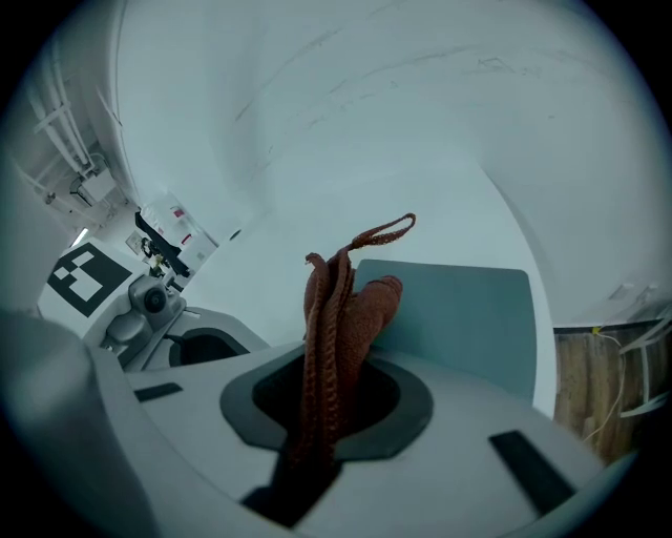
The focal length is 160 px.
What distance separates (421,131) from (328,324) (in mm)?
345

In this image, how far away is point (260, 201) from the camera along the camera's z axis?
0.546m

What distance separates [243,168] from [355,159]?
0.397 metres

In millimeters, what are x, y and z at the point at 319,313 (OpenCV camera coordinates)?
(-8, 25, 80)

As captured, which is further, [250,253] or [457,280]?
[250,253]

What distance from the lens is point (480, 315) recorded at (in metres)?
0.084

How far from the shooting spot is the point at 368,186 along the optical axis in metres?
0.330

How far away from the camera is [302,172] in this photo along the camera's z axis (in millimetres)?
390

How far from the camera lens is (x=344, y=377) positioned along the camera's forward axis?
0.066m

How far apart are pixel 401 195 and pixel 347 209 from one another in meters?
0.109

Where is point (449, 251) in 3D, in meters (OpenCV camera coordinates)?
(0.125, -0.015, 0.150)

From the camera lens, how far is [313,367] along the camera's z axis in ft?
0.213

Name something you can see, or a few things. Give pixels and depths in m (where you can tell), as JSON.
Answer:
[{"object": "cloth", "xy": [333, 305], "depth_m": 0.080}, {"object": "notebook", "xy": [456, 315]}]

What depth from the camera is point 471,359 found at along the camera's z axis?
0.071m

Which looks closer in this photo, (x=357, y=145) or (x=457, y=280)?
(x=457, y=280)

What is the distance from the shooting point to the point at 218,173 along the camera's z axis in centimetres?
51.0

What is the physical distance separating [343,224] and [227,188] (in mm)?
609

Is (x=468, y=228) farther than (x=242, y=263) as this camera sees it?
No
